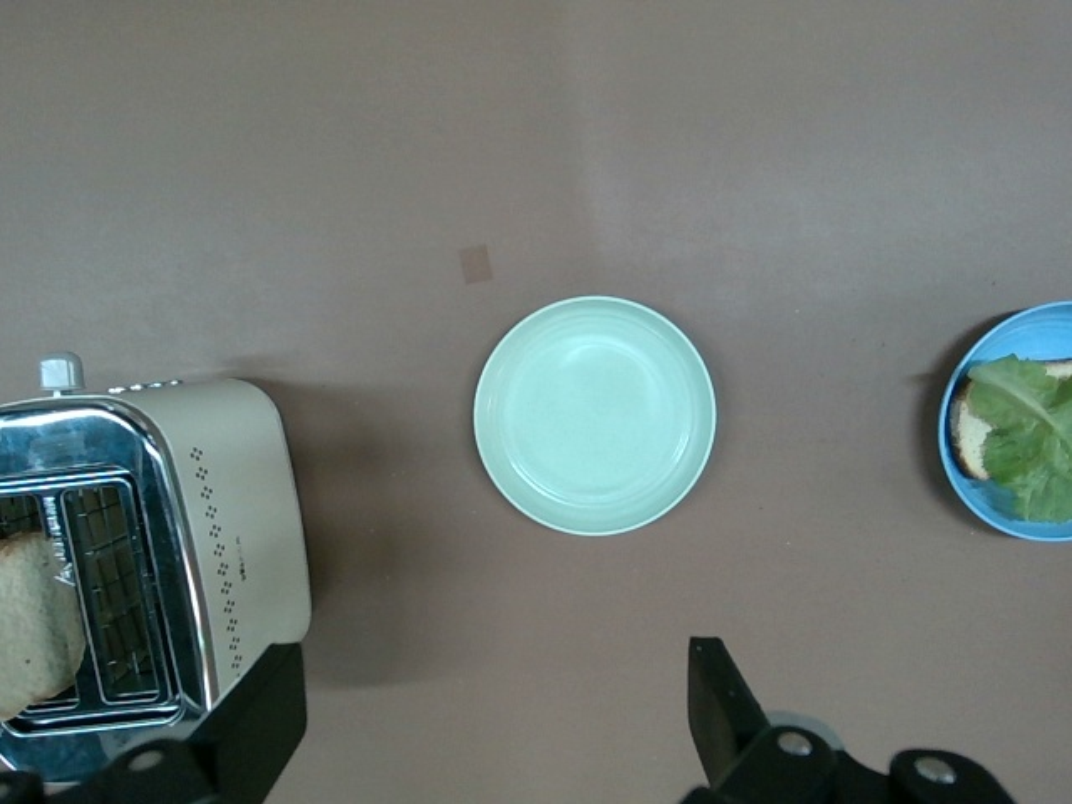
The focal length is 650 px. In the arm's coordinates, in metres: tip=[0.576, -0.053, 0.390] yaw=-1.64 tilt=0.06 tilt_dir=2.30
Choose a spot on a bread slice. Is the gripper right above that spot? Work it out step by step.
Bread slice: at (42, 635)
Going straight down, the gripper lands at: (549, 421)
Error right in the picture: about -0.313 m
Error up in the picture: about -0.104 m
Picture right, in the arm's axes = (cos(yaw), sin(yaw)) = (cos(-1.64), sin(-1.64)) = (-0.069, -0.998)
Picture up, in the arm's axes = (-sin(yaw), cos(yaw)) = (0.998, -0.069)
Move = error right * picture right + error up * picture up = -0.313 * (-0.069, -0.998) + (-0.104) * (0.998, -0.069) = (-0.082, 0.320) m
Goal = tip + move = (0.576, -0.053) + (-0.082, 0.320) = (0.494, 0.267) m
Length of the move = sqrt((-0.082)^2 + 0.320^2) = 0.330 m
Lined up (within 0.02 m)? 0.330 >= 0.02, so no
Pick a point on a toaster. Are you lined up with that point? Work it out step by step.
Toaster: at (158, 484)
Going straight down, the gripper lands at: (549, 421)
Error right in the picture: about -0.231 m
Error up in the picture: about -0.009 m
Picture right, in the arm's axes = (cos(yaw), sin(yaw)) = (cos(-1.64), sin(-1.64)) = (-0.069, -0.998)
Picture up, in the arm's axes = (-sin(yaw), cos(yaw)) = (0.998, -0.069)
Move = error right * picture right + error up * picture up = -0.231 * (-0.069, -0.998) + (-0.009) * (0.998, -0.069) = (0.007, 0.231) m
Goal = tip + move = (0.576, -0.053) + (0.007, 0.231) = (0.583, 0.178) m
Length of the move = sqrt(0.007^2 + 0.231^2) = 0.231 m
Lined up (within 0.02 m)? 0.231 >= 0.02, so no
